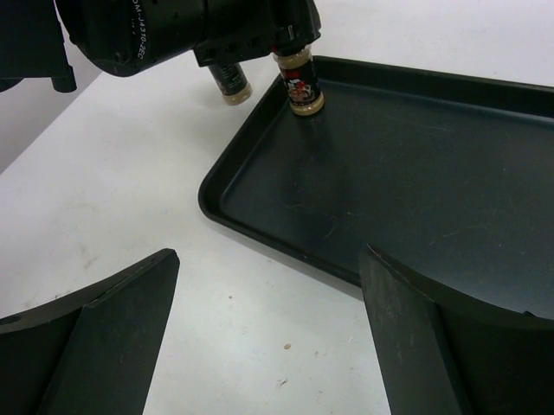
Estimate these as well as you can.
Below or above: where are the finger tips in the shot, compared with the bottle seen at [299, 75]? In the shot, the finger tips are below the bottle seen at [299, 75].
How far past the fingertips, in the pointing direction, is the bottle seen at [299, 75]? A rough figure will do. About 25 centimeters along the axis.
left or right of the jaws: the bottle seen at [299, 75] Pretty sure it's right.
